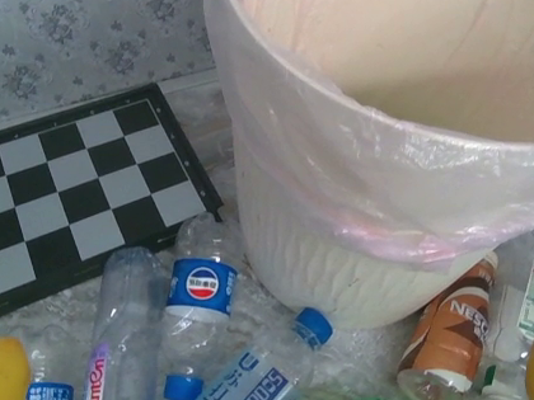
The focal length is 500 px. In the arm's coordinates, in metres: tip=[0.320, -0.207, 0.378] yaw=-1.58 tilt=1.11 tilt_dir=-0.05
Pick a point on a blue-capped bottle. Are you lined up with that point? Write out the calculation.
Blue-capped bottle: pixel (209, 245)
Where the gripper would land if it went straight down: below the picture
Offset right in the picture ≈ -0.032 m
Offset up in the picture ≈ 0.191 m
Picture right, in the arm's axes = (cos(yaw), sin(yaw)) = (cos(-1.58), sin(-1.58)) = (-0.009, -1.000)
Picture up, in the arm's axes = (-sin(yaw), cos(yaw)) = (1.000, -0.009)
Move = offset right × picture right + offset up × picture up = -0.032 × (-0.009, -1.000) + 0.191 × (1.000, -0.009) = (0.191, 0.030) m
Target = tip + move = (0.320, -0.207) + (0.191, 0.030) = (0.511, -0.177) m
Length of the move = √(0.191² + 0.030²) = 0.193 m
Lined up (within 0.02 m)? 0.193 ≥ 0.02, so no
